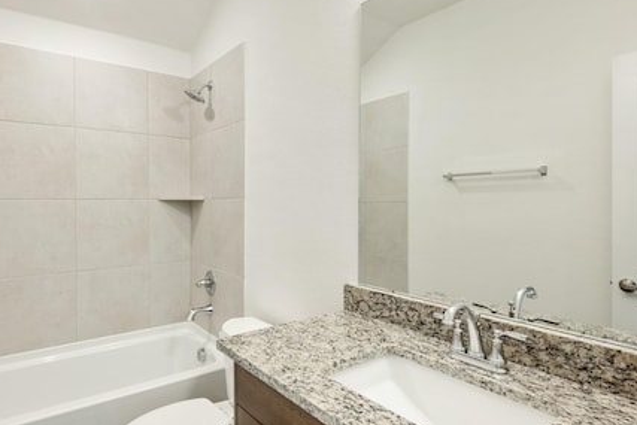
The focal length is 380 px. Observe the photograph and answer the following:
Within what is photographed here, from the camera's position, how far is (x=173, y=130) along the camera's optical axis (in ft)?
7.98

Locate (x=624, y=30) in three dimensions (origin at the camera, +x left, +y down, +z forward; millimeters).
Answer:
(-628, -379, 831)

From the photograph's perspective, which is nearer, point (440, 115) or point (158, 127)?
point (440, 115)

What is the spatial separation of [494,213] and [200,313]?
1928 mm

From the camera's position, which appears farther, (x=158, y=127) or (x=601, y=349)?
(x=158, y=127)

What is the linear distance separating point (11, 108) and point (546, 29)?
237 cm

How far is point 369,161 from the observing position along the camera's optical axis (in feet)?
4.42

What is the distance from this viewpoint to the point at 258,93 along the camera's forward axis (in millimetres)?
1827

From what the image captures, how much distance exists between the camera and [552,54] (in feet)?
3.09

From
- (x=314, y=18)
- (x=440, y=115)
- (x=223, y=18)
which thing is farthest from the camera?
(x=223, y=18)

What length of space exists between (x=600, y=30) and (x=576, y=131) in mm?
217

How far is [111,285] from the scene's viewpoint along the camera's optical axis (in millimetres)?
2212

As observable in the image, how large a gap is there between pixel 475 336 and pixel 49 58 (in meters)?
2.42

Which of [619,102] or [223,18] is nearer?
[619,102]

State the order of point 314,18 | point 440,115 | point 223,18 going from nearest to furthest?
point 440,115, point 314,18, point 223,18

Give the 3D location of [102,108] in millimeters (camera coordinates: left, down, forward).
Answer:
(1302, -625, 2127)

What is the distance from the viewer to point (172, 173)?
2434mm

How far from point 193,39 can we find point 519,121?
2.13 metres

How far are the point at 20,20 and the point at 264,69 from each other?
139 centimetres

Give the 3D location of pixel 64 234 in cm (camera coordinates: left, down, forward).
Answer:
(146, 13, 204)

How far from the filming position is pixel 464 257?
44.0 inches

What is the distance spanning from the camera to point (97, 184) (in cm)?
213

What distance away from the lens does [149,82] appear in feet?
7.57
